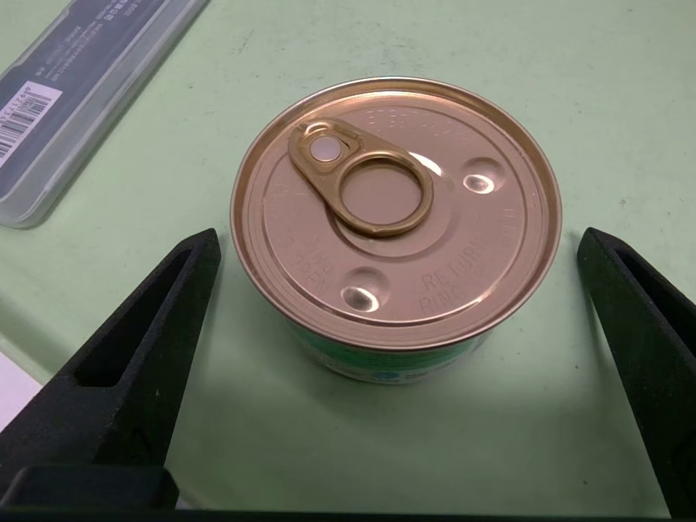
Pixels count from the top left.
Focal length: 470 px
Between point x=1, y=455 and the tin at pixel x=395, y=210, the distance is 7.4 centimeters.
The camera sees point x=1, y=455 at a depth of 6.2 centimeters.
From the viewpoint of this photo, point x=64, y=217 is 14.2 centimeters away.
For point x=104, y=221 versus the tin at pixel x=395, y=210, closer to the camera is the tin at pixel x=395, y=210.
